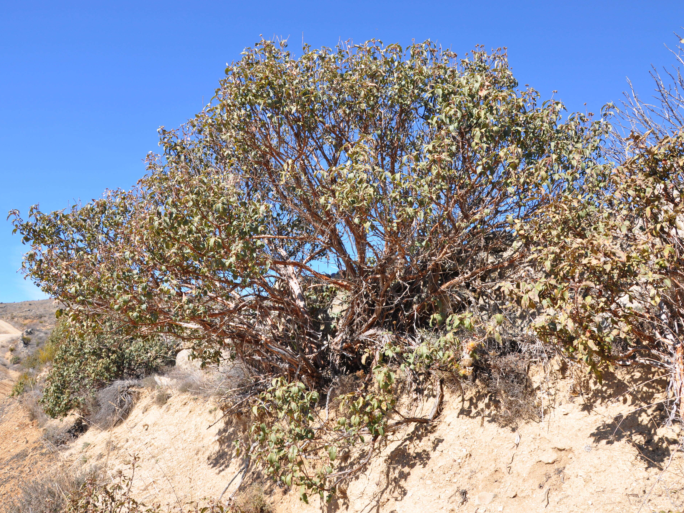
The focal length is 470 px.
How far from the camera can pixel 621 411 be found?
504 centimetres

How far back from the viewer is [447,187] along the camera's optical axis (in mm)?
5802

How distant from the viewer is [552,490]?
477 centimetres

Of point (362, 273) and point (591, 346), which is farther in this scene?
point (362, 273)

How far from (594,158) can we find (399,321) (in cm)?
366

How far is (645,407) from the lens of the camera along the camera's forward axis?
4.90 m

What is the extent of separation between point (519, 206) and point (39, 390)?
648 inches

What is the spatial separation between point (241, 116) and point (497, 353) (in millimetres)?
5214

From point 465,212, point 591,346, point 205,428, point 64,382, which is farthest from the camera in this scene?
point 64,382

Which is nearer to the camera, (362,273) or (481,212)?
(481,212)

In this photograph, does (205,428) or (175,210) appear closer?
(175,210)

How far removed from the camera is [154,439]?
10.1 m

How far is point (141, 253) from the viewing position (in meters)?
6.44

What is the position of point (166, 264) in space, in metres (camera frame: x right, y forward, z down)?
(-2.27, 6.13, 0.10)

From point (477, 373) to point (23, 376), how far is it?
22.0 meters

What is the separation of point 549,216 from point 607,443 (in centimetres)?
244

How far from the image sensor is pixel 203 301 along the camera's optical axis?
6.36 metres

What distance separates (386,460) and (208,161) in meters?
6.25

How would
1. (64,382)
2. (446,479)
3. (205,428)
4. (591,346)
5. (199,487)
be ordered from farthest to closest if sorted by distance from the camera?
(64,382)
(205,428)
(199,487)
(446,479)
(591,346)

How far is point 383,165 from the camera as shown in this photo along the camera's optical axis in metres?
7.81

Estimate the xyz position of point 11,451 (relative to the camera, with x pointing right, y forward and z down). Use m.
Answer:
(-8.64, 12.43, 5.10)

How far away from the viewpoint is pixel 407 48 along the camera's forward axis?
764cm

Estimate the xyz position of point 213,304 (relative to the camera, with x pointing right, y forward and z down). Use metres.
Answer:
(-1.92, 7.04, 0.71)
